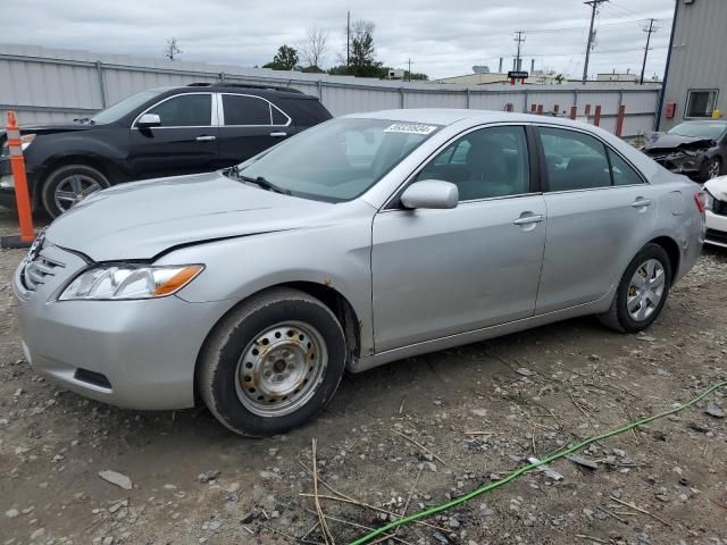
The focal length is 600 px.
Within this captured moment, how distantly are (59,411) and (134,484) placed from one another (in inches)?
32.9

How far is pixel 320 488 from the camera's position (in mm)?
2609

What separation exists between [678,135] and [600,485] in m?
12.8

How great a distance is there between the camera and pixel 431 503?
2555 mm

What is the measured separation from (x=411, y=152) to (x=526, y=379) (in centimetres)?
160

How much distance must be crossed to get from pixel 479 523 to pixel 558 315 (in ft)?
6.24

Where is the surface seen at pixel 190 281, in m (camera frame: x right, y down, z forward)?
(-0.73, 0.04, 2.53)

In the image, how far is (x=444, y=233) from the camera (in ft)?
10.6

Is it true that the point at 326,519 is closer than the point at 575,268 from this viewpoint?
Yes

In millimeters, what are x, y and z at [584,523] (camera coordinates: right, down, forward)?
(923, 1051, 2486)

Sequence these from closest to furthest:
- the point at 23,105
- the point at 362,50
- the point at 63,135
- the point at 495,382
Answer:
the point at 495,382
the point at 63,135
the point at 23,105
the point at 362,50

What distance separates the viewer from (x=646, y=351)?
427cm

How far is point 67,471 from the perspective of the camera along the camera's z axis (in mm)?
2664

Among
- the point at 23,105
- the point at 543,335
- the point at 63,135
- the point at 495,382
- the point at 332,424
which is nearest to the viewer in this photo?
the point at 332,424

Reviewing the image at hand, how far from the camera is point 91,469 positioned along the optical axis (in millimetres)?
2682

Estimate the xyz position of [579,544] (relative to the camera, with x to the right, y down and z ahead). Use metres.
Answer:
(0.86, 1.08, 2.37)

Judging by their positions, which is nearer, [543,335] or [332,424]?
[332,424]

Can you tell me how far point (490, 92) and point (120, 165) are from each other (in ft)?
52.4

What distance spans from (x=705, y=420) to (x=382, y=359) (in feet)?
6.16

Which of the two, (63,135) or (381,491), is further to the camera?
(63,135)

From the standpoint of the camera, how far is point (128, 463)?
2732mm

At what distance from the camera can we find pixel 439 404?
337 cm

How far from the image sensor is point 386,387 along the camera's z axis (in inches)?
140
